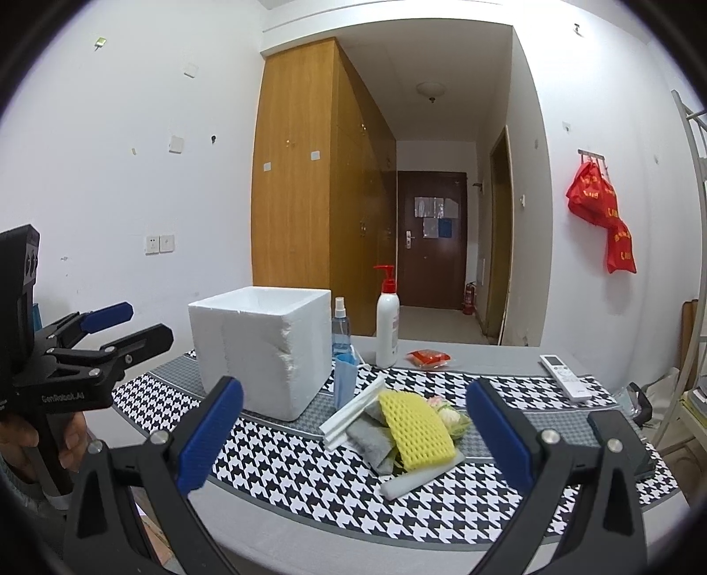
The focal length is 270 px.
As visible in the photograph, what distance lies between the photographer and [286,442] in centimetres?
30.8

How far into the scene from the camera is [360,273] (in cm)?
225.3

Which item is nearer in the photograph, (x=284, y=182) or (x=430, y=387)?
(x=430, y=387)

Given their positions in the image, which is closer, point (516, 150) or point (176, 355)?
point (176, 355)

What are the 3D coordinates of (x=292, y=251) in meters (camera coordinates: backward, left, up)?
(-1.673, 0.389, 0.316)

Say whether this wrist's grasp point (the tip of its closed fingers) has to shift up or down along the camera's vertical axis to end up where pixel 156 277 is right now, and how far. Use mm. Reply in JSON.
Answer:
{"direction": "up", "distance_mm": 151}

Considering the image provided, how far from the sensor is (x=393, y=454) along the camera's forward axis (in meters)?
0.275

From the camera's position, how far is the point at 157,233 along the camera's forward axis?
3.365 feet

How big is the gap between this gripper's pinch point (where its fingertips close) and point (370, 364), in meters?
0.427

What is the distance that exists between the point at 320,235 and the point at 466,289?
2.727m

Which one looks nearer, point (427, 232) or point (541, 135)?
point (541, 135)

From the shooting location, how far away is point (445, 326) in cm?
313.4

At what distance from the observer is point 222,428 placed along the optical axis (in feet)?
0.276

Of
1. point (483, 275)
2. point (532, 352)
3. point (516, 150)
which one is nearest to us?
point (532, 352)

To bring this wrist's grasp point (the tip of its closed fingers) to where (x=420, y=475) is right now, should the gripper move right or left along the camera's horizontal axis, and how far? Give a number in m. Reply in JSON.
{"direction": "right", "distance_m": 0.070}

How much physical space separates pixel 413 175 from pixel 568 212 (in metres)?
2.966

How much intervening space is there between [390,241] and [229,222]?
2.397 metres

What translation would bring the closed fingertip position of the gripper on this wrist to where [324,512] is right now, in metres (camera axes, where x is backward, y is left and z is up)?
(-0.075, 0.030, -0.169)

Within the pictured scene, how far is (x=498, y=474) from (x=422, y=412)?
128 mm

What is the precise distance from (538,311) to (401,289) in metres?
2.788

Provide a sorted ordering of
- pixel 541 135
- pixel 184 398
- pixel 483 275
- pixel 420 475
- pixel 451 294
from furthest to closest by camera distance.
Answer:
pixel 451 294 → pixel 483 275 → pixel 541 135 → pixel 184 398 → pixel 420 475

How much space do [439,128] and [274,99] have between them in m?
2.448

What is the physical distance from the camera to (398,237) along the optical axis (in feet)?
12.814

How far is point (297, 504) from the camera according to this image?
0.212m

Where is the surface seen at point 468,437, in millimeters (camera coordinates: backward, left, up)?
(-307, -153, -182)

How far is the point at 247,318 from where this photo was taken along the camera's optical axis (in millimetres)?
327

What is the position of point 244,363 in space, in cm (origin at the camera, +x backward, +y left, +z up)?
(-34.4, 15.1, -8.5)
